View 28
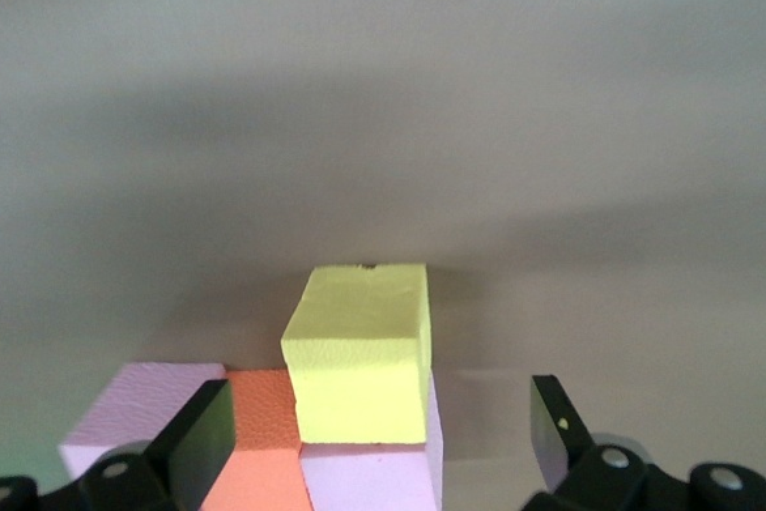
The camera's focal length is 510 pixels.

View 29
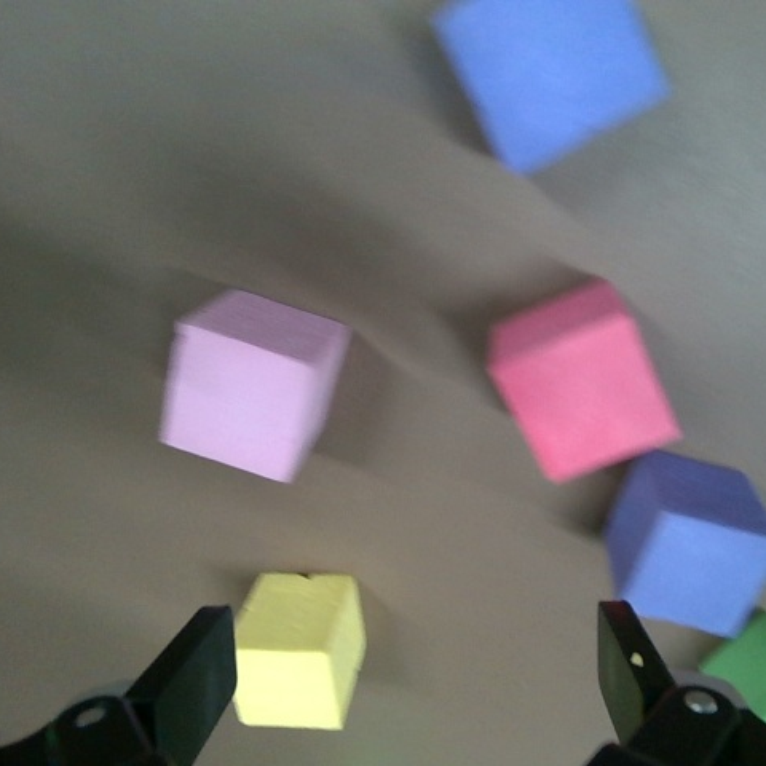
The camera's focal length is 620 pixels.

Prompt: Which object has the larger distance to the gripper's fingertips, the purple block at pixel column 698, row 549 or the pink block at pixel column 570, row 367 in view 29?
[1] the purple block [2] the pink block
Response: 1

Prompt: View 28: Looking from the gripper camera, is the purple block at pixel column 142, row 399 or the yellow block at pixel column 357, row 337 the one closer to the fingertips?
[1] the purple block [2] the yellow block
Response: 2

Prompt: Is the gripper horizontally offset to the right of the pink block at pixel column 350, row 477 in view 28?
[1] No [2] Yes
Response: 2

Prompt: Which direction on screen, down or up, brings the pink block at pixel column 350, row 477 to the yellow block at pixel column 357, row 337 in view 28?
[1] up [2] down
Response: 1

